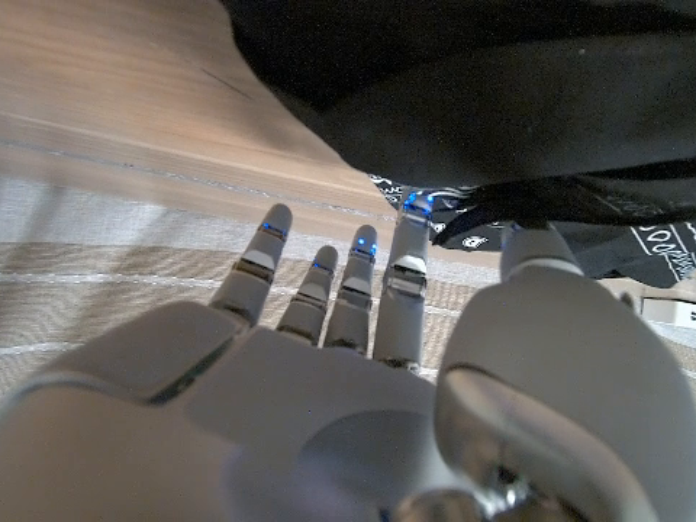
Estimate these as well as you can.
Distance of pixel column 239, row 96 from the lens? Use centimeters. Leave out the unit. 15.3
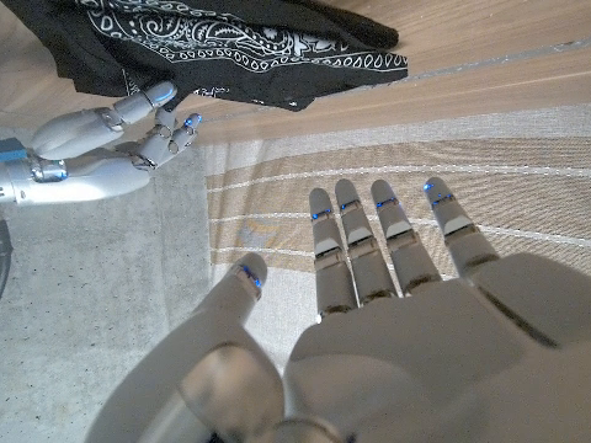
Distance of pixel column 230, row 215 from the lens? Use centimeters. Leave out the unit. 104.6
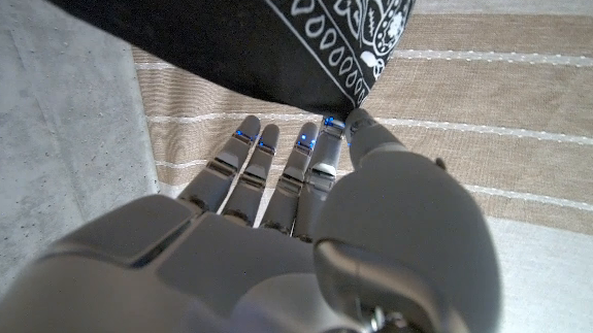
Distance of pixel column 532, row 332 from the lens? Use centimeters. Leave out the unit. 53.6
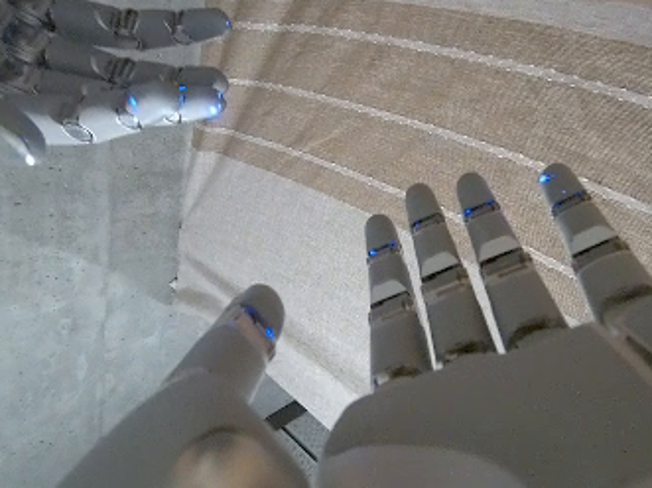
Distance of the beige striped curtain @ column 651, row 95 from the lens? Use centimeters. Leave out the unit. 47.3
